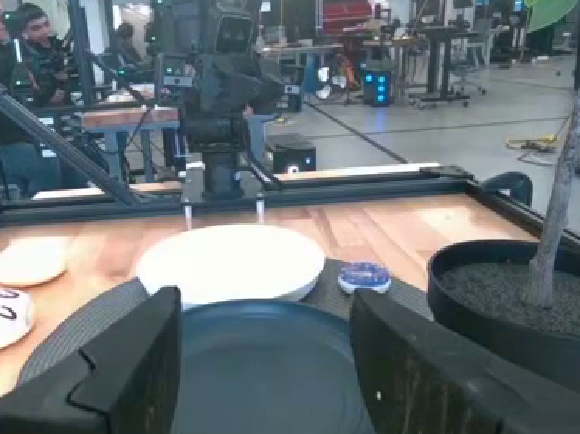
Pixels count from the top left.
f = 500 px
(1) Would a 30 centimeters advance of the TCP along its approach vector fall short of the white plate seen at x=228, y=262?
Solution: Yes.
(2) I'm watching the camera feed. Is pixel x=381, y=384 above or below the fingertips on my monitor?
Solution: Below.
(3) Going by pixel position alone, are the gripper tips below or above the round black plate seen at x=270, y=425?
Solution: Above.
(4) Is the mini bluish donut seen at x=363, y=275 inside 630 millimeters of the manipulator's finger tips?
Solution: Yes.
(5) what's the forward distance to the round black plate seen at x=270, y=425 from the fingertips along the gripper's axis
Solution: 16.6 centimeters.
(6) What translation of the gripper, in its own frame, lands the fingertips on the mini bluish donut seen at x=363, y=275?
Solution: 13.4 centimeters to the right, 15.2 centimeters down and 35.7 centimeters forward.
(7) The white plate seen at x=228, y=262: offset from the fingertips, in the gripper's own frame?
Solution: 0.2 centimeters to the right, 16.1 centimeters down and 40.9 centimeters forward.
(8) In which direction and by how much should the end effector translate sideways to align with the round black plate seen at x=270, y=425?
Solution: 2.4 centimeters to the right.
